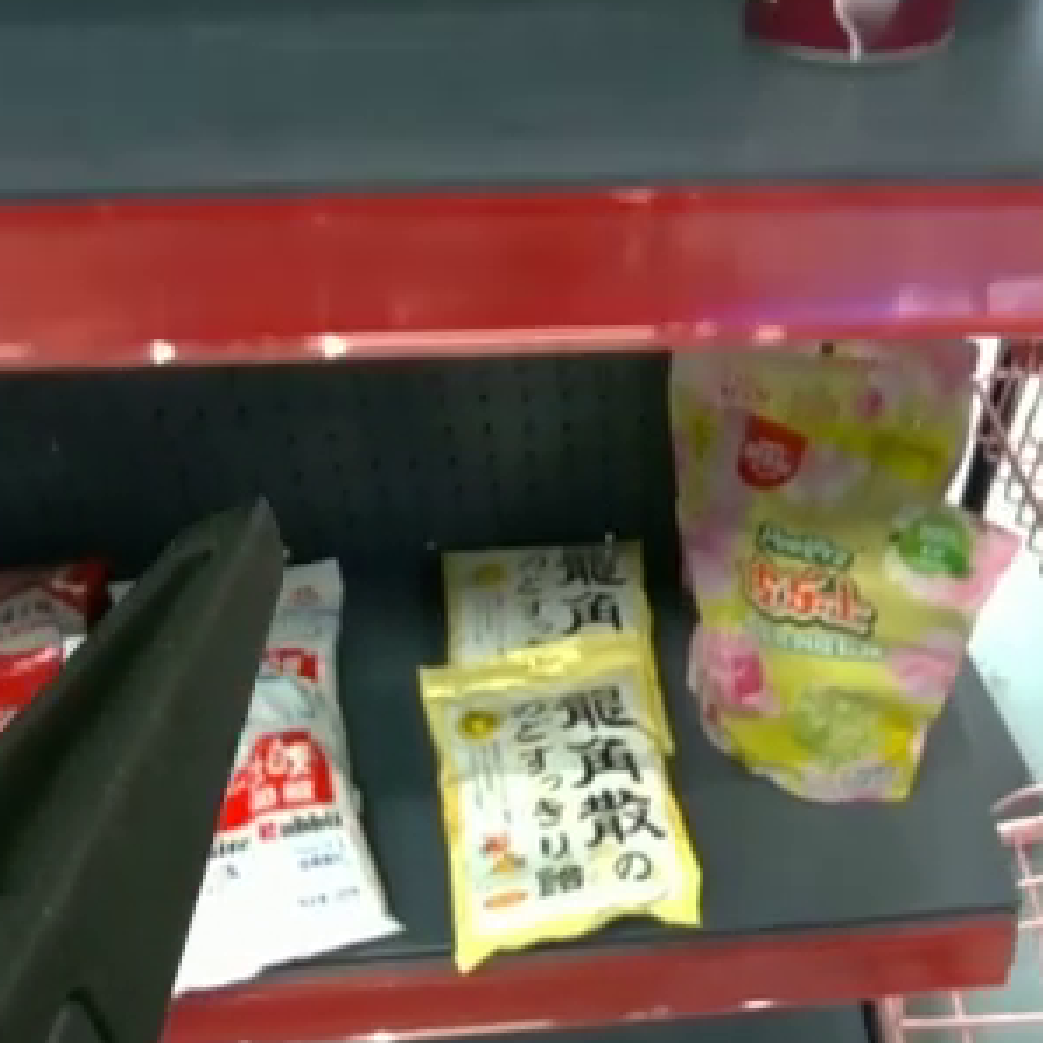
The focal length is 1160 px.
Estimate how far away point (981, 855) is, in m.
0.605
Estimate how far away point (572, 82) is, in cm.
32.3
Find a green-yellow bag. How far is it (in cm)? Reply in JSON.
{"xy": [841, 561], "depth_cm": 54.4}
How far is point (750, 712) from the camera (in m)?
0.609
